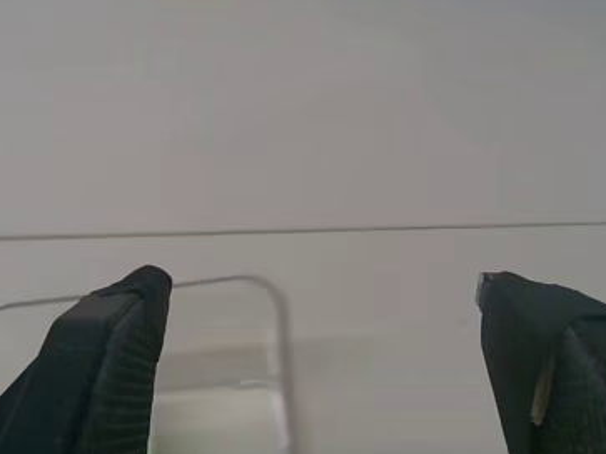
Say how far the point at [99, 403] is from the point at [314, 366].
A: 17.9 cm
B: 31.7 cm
A
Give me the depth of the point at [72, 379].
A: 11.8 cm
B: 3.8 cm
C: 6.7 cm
C
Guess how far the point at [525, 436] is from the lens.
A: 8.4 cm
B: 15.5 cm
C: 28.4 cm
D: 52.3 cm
A
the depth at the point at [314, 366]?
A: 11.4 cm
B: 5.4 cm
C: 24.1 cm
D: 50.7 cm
C
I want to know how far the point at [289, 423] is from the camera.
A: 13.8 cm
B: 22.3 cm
B
